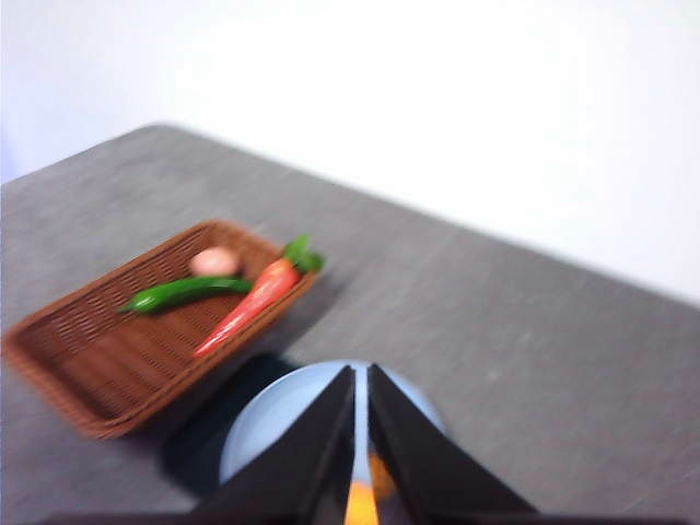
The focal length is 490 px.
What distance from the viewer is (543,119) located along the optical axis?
682 mm

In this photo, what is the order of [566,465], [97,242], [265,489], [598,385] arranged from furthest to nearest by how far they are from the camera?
1. [97,242]
2. [598,385]
3. [566,465]
4. [265,489]

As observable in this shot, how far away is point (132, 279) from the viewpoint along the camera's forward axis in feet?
1.921

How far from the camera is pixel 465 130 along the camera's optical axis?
2.448 ft

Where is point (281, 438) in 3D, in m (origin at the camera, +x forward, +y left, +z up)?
(0.085, 0.013, -0.030)

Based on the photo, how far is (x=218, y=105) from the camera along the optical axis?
0.967 m

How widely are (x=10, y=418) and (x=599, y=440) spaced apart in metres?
0.593

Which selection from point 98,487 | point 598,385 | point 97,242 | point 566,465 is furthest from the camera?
point 97,242

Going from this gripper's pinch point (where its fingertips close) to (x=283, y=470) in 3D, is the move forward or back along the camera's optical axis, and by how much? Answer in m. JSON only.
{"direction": "back", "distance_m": 0.049}

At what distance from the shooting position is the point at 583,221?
726 millimetres

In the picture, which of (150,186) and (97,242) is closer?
(97,242)

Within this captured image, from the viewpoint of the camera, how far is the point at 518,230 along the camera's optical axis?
30.91 inches

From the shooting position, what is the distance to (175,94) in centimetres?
100.5

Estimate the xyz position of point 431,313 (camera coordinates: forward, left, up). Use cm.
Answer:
(64.9, -9.6, -6.9)

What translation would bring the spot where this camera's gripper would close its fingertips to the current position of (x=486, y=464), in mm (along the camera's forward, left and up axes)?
(360, -123, -169)

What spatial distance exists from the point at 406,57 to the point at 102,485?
0.652 metres

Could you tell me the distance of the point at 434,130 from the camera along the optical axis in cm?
77.1

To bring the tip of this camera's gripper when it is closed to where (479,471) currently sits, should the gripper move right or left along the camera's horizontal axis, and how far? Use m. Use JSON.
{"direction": "right", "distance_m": 0.017}

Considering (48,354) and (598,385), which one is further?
(598,385)

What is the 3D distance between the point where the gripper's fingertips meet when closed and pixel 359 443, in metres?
0.392

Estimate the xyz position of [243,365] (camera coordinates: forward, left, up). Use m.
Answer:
(0.550, 0.129, -0.117)

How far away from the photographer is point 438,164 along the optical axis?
0.799m

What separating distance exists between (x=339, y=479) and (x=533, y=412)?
500 mm

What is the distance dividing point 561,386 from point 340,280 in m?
0.308

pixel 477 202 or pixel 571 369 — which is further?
pixel 477 202

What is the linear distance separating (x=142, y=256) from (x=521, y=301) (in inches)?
19.49

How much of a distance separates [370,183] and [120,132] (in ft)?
2.023
